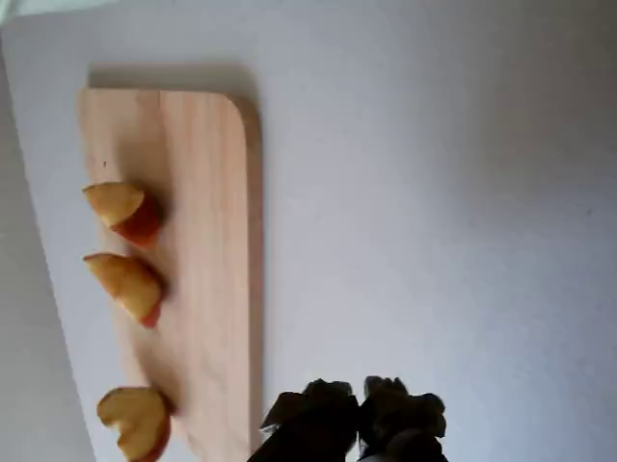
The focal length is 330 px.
Operator: I need to know: is the board located at (201, 241) over 8 cm from the camera?
(A) Yes
(B) No
Robot: A
Operator: Of point (412, 132) and point (254, 53), which has the smaller depth?
(A) point (254, 53)
(B) point (412, 132)
Robot: B
Operator: How far back from the lens is point (455, 423)?
(A) 19.3 cm
(B) 12.4 cm
(C) 30.1 cm
Robot: B
Operator: I want to know how far point (422, 269) is from the camera.
(A) 18.3 cm
(B) 29.6 cm
(C) 47.8 cm
(D) 11.3 cm
Robot: D
Operator: Is point (122, 50) nearer to the camera than point (334, 118), or the other way round?
(A) point (122, 50)
(B) point (334, 118)
Robot: B
Operator: Point (334, 118) is how far from the board located at (201, 241)?
(A) 37.0 cm
(B) 8.9 cm
(C) 75.4 cm
(D) 18.2 cm
Robot: B
